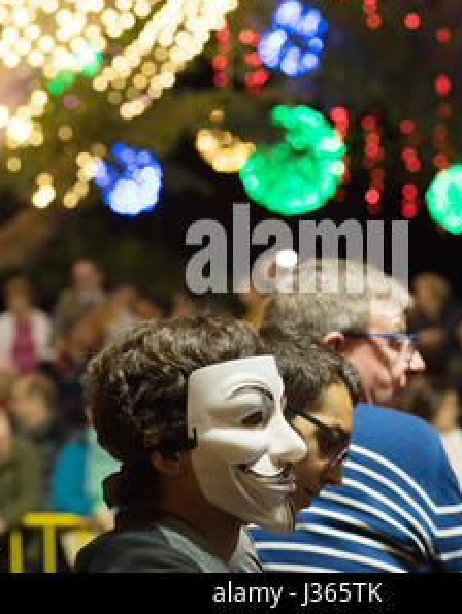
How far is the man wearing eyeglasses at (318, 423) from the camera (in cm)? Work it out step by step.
Edge pixels: (272, 326), (309, 507)
Actual span ≈ 37.3 cm
Apparent span = √((309 − 272)² + (507 − 326)²) = 185 px
Focal length ≈ 1390 px
Distance = focal length × actual span / apparent span = 1390 × 37.3 / 185 = 280.3 cm
